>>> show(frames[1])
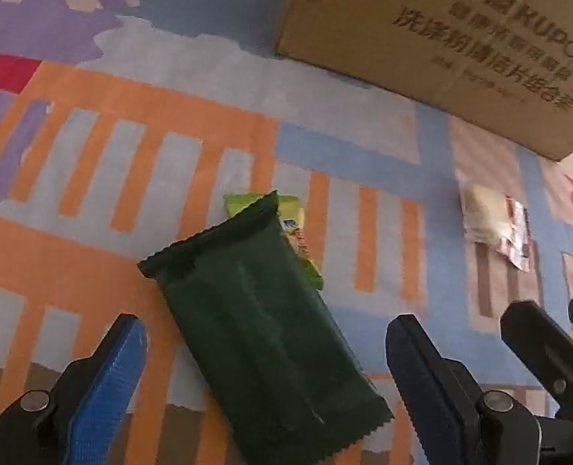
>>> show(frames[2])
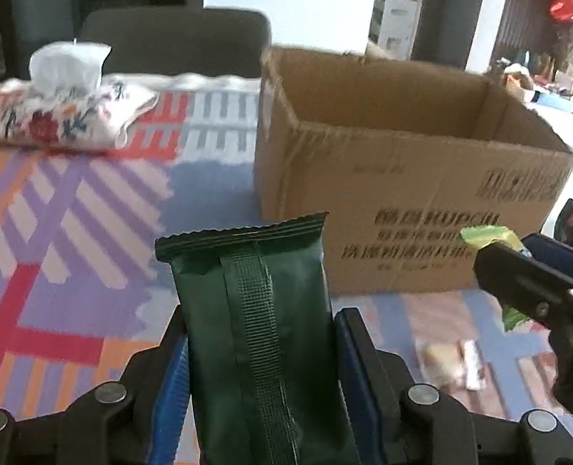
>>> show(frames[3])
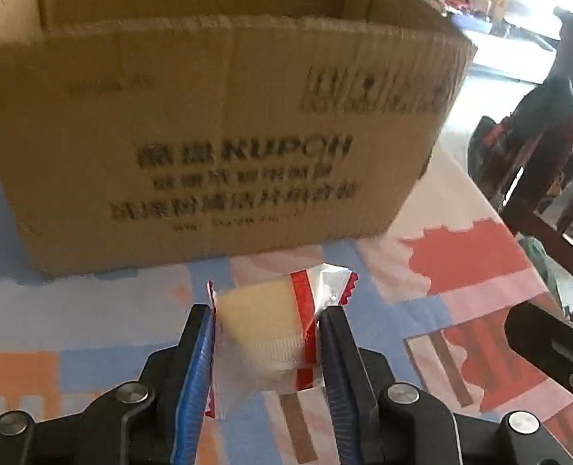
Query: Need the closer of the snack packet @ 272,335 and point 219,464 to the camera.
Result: snack packet @ 272,335
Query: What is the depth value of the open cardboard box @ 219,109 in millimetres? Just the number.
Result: 159
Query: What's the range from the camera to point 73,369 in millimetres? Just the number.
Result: 183
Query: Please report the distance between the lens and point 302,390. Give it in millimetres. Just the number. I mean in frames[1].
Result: 129
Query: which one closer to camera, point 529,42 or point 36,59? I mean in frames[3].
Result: point 36,59
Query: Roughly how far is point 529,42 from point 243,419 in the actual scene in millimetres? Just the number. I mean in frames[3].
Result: 3062
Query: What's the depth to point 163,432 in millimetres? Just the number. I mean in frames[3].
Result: 69
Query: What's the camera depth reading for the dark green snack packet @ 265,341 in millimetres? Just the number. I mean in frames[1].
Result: 129
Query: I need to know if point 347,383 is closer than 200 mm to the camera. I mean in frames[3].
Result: yep
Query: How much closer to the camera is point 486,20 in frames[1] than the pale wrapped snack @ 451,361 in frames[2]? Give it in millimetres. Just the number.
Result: 106
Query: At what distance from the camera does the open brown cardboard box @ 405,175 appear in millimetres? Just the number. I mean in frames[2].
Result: 245
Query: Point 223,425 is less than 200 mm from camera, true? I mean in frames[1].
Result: yep
